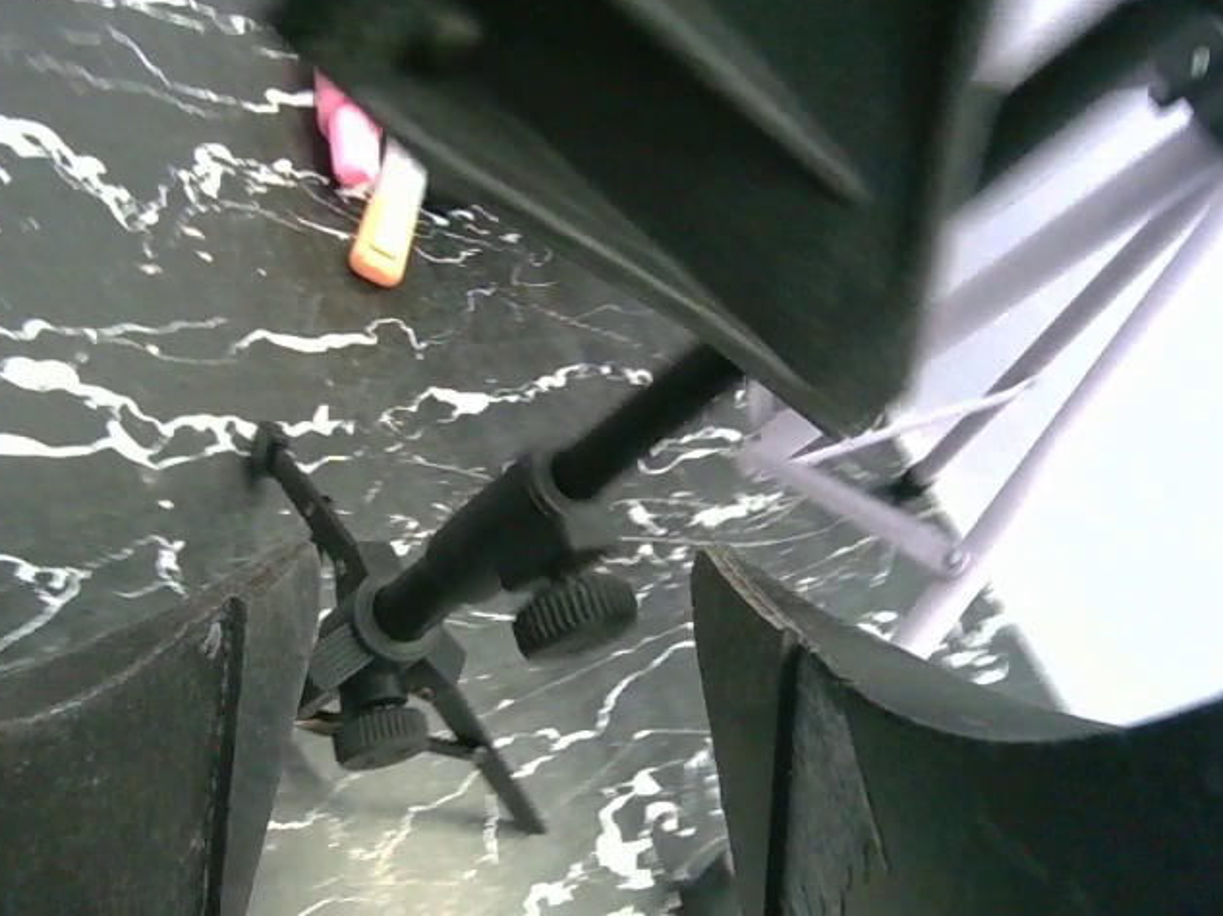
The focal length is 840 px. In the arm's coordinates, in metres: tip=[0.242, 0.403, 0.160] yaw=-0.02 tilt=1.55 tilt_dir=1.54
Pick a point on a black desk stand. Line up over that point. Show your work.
Black desk stand: at (530, 534)
Where the gripper would land: (502, 559)
Offset right in the image ≈ 0.000 m
Offset up in the image ≈ 0.000 m
Image right, in the arm's axes = (cos(yaw), sin(yaw)) = (cos(-0.02), sin(-0.02)) = (1.000, -0.020)
Image up, in the arm's axes = (-sin(yaw), cos(yaw)) = (0.020, 1.000)
Move = offset right · image right + offset up · image up = 0.000 · (1.000, -0.020) + 0.000 · (0.020, 1.000) = (0.000, 0.000) m
New position = tip + move = (0.242, 0.403) + (0.000, 0.000) = (0.242, 0.403) m
Length of the move = √(0.000² + 0.000²) = 0.000 m
Lined up before the move (within 0.02 m)? 0.000 < 0.02, so yes
